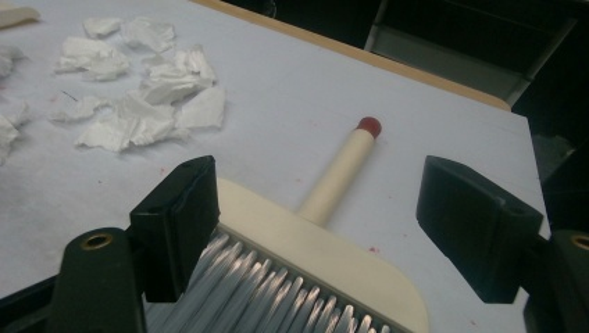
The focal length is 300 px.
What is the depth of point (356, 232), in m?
0.211
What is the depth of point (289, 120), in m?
0.295
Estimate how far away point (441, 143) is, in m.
0.311
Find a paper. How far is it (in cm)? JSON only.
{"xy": [146, 31], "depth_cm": 37.6}
